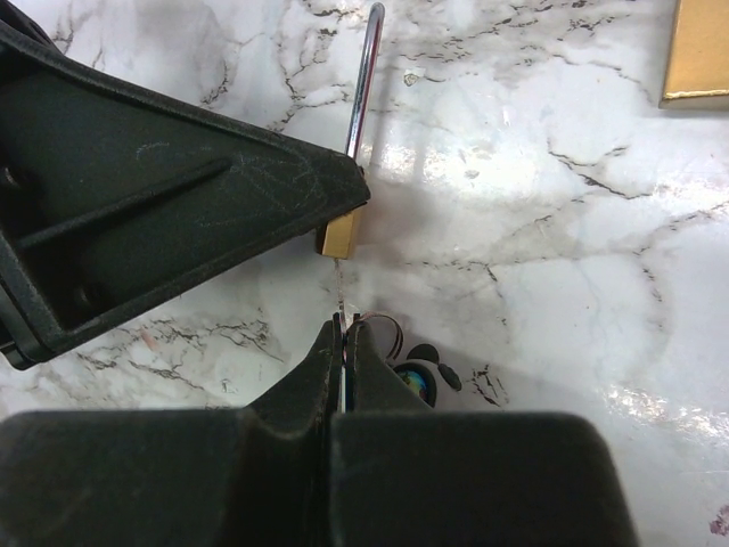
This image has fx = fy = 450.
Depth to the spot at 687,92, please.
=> 10.4 cm
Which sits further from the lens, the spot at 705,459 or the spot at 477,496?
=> the spot at 705,459
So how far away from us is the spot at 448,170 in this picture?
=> 14.2 cm
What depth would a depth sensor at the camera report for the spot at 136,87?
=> 10.5 cm
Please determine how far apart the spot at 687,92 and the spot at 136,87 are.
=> 13.0 cm
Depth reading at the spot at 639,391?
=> 12.3 cm
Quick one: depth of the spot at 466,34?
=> 13.7 cm
